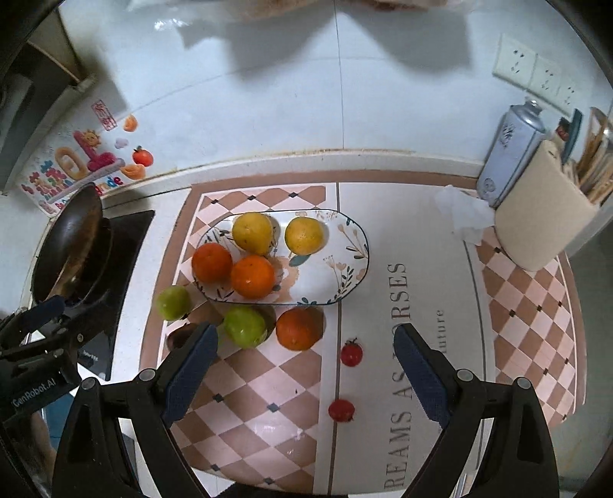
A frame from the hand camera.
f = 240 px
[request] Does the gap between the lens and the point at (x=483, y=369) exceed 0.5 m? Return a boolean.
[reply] false
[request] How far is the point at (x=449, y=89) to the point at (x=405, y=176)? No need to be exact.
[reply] approx 20 cm
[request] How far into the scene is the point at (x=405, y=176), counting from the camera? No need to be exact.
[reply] It's about 42 cm away.
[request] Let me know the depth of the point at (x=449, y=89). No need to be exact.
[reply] 26 cm.
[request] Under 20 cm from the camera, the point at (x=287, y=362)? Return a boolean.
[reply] false
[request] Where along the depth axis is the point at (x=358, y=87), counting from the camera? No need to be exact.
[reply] Roughly 29 cm.
